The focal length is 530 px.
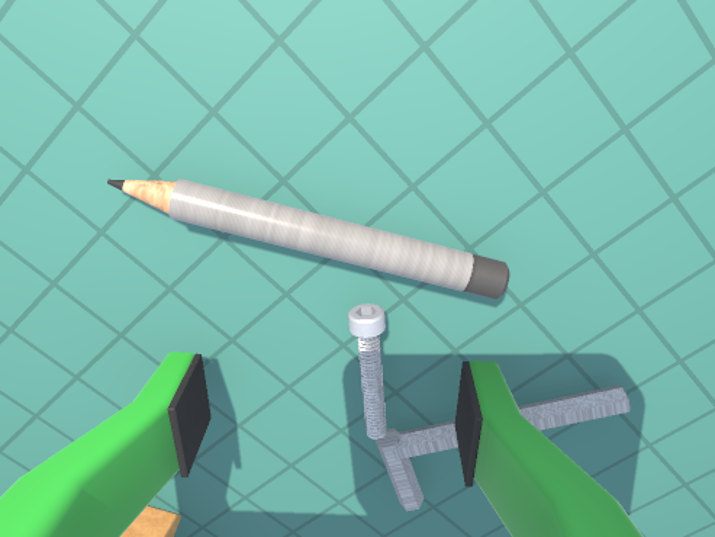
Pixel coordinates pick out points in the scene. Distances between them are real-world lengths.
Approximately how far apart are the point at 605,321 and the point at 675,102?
56 mm

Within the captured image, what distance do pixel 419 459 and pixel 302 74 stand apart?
115 millimetres

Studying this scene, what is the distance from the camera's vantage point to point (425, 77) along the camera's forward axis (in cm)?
11.4

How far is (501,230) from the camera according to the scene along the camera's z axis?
5.07 inches

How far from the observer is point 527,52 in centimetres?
11.1

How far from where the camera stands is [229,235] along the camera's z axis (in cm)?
13.2

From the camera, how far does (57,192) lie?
12.8 centimetres

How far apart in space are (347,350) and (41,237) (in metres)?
0.083

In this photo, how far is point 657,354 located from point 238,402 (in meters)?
0.117

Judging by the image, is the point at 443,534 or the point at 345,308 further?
the point at 443,534

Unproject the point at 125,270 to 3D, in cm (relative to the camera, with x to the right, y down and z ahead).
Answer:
(-6.0, 0.1, 13.7)

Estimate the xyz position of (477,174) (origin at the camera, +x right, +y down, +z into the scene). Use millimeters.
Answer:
(28, -22, 123)

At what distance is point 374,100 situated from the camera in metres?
0.116

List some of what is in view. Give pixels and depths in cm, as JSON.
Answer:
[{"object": "bolt", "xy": [370, 365], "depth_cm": 13.9}, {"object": "pen", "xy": [321, 235], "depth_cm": 12.1}, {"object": "hex key", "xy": [445, 434], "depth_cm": 15.1}]

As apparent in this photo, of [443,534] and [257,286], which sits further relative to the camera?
[443,534]

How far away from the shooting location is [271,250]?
13.3 cm

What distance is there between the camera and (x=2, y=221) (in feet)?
0.433
